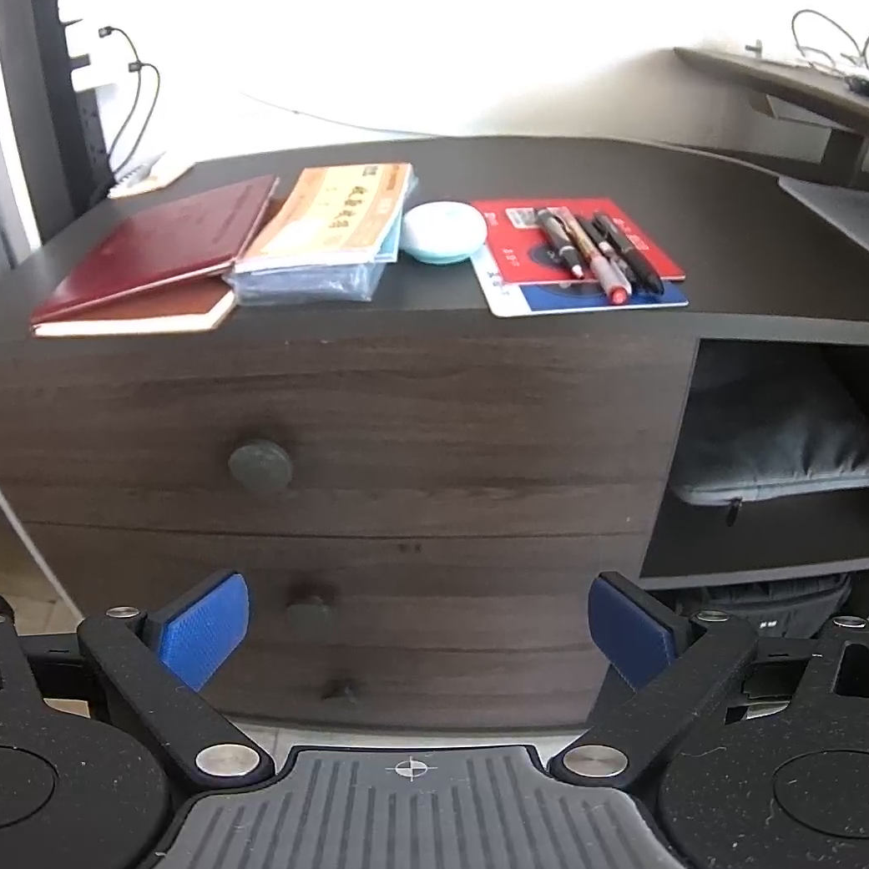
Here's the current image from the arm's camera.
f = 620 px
- Moving the round white box at x=443, y=232 horizontally to reach the round grey knob: right or left?
= left
- Is the round grey knob too wide to go between the gripper's fingers at their full opening of 7 cm?
= no
- For the round grey knob at x=261, y=466 to reach the location of the grey sleeve at x=781, y=447, what distances along the camera's left/right, up/down and forward/back are needed? (in centimetres)
= right 45.1, then up 1.2, then forward 12.8
